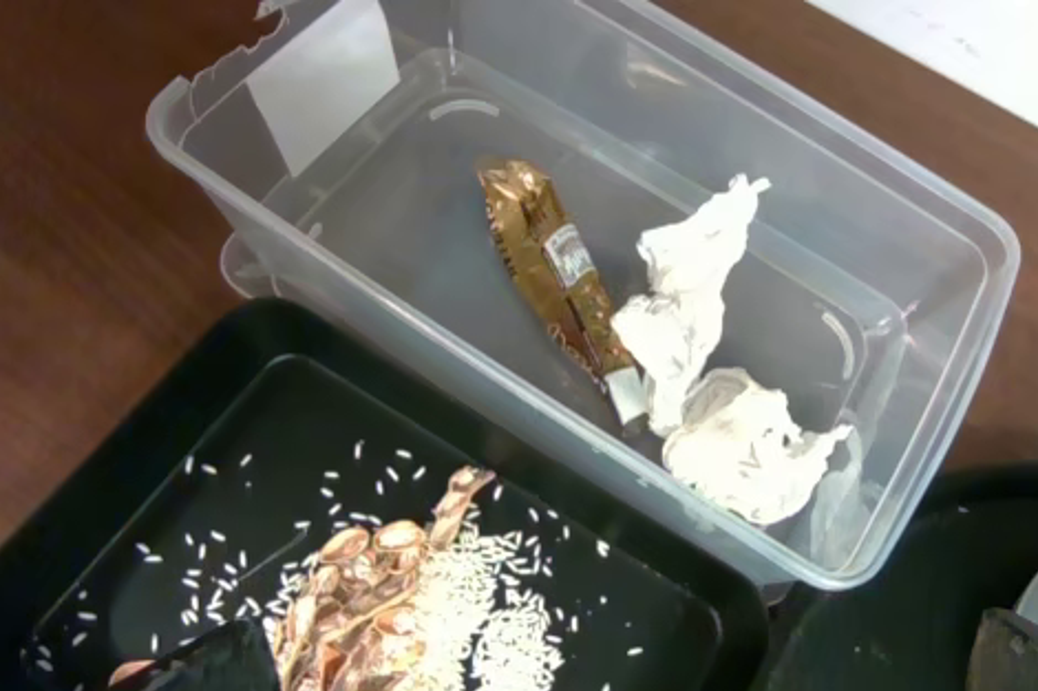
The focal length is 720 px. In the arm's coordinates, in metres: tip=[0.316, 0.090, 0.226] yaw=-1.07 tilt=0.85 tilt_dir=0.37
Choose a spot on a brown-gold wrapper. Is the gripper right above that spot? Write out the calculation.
Brown-gold wrapper: pixel (546, 257)
Where the gripper would land: (546, 679)
Gap right in the picture ~ -0.011 m
Gap up in the picture ~ 0.196 m
Picture right, in the arm's axes = (cos(yaw), sin(yaw)) = (cos(-1.07), sin(-1.07)) = (0.480, -0.877)
Picture up, in the arm's axes = (-sin(yaw), cos(yaw)) = (0.877, 0.480)
Move = gap right * picture right + gap up * picture up = -0.011 * (0.480, -0.877) + 0.196 * (0.877, 0.480) = (0.167, 0.104) m
Goal = tip + move = (0.316, 0.090) + (0.167, 0.104) = (0.483, 0.194) m
Distance to move = sqrt(0.167**2 + 0.104**2) = 0.197 m
Lined up (within 0.02 m)? 0.197 >= 0.02, so no
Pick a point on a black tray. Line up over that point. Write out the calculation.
Black tray: pixel (277, 396)
Where the gripper would land: (546, 679)
Gap right in the picture ~ -0.133 m
Gap up in the picture ~ 0.122 m
Picture right, in the arm's axes = (cos(yaw), sin(yaw)) = (cos(-1.07), sin(-1.07)) = (0.480, -0.877)
Picture up, in the arm's axes = (-sin(yaw), cos(yaw)) = (0.877, 0.480)
Move = gap right * picture right + gap up * picture up = -0.133 * (0.480, -0.877) + 0.122 * (0.877, 0.480) = (0.043, 0.175) m
Goal = tip + move = (0.316, 0.090) + (0.043, 0.175) = (0.359, 0.265) m
Distance to move = sqrt(0.043**2 + 0.175**2) = 0.180 m
Already lined up (within 0.02 m)? 0.180 >= 0.02, so no
